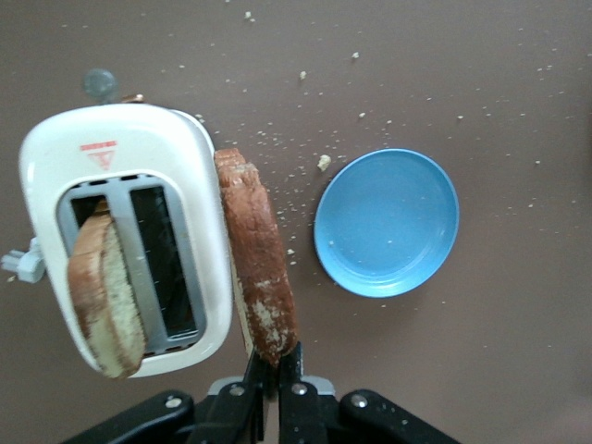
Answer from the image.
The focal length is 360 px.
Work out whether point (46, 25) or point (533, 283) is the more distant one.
point (533, 283)

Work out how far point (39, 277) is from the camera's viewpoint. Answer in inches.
15.8 inches

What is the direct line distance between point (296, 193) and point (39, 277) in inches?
12.2 inches

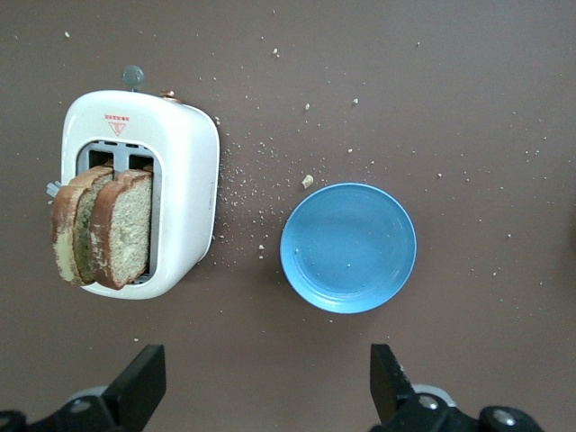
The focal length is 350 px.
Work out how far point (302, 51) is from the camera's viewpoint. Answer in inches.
18.7 inches

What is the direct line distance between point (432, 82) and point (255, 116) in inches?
9.9 inches

